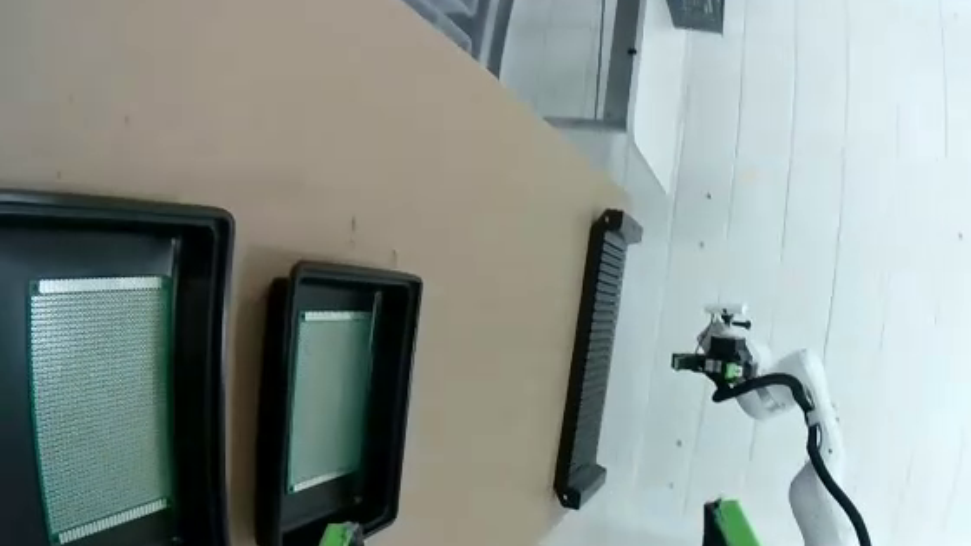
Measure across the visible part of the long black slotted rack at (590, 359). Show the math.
Real size ≈ 47.9 cm
Opposite edges: (574, 509), (618, 211)
Size in pixels = √((618 − 574)² + (509 − 211)²) = 301 px
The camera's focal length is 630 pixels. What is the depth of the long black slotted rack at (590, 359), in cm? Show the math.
Distance from the camera = focal length × real size ÷ size in pixels = 630 × 47.9 ÷ 301 = 100.3 cm
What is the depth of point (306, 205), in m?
0.354
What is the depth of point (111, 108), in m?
0.212
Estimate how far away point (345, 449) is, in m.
0.429
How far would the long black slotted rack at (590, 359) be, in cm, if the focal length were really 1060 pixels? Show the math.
Distance from the camera = focal length × real size ÷ size in pixels = 1060 × 47.9 ÷ 301 = 168.7 cm
